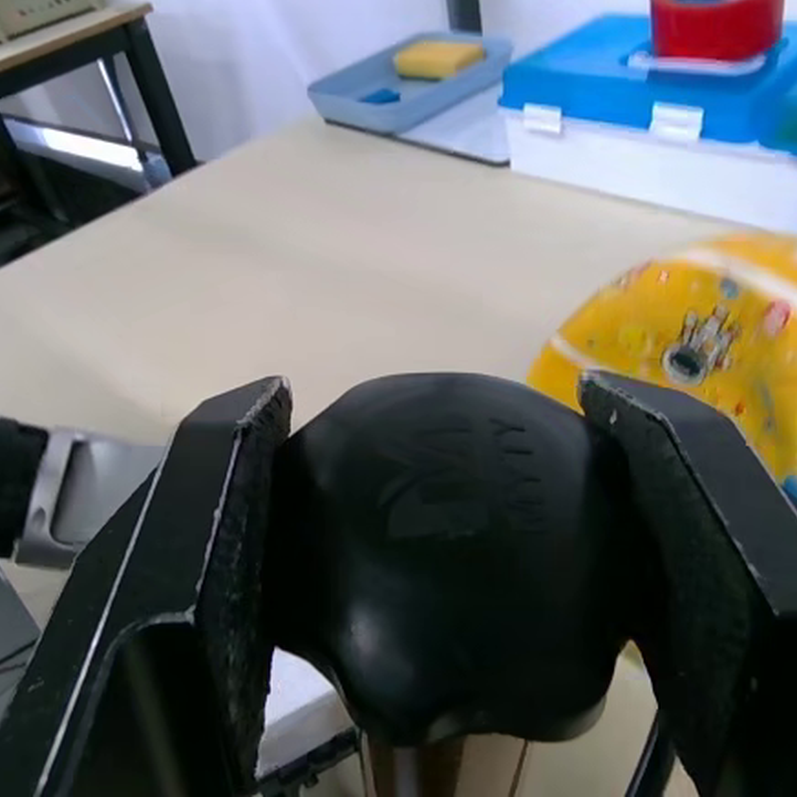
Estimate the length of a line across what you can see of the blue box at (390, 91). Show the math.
True size ≈ 22.5 cm
Opposite edges: (330, 120), (502, 39)
Size in the image = √((502 − 330)² + (120 − 39)²) = 190 px
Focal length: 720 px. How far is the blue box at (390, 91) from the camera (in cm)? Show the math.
Depth = focal length × true size / size in the image = 720 × 22.5 / 190 = 85.3 cm
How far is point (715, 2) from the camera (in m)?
0.53
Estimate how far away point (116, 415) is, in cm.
49.6
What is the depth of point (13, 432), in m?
0.30
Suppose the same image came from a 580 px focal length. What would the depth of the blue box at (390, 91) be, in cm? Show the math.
Depth = focal length × true size / size in the image = 580 × 22.5 / 190 = 68.7 cm
